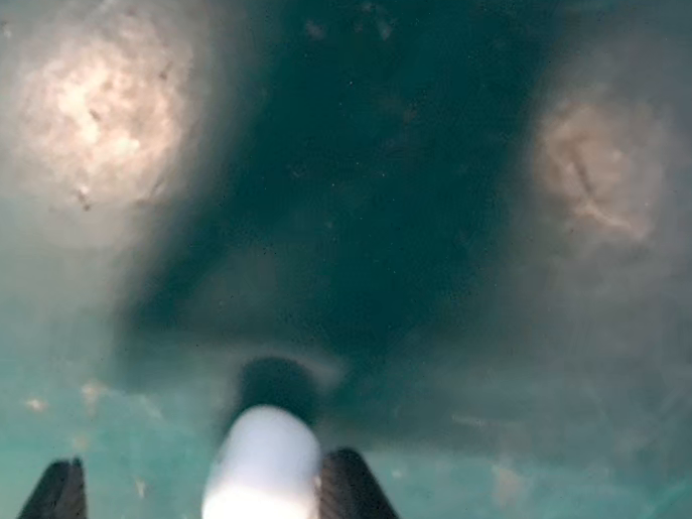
is pixel (337, 259) further away than 60 millimetres from cam
Reply YES or NO.

YES

How far away does the loose earbud at (263, 496) sit from the point where this was shot, in millimeters?

101 millimetres

what is distance of pixel (224, 252) to the camera
In millimeters, please.

92 millimetres

If you measured straight from the loose earbud at (263, 496) to pixel (354, 505) with a ruler, what would you get, in millimeters?

17 millimetres

Any idea how far pixel (393, 68) is from pixel (224, 252), in millimeters?

33 millimetres

dist pixel (642, 3) to pixel (337, 259), in millimeters?

43 millimetres

Depth to pixel (393, 68), please. In millimeters, please.

76 millimetres

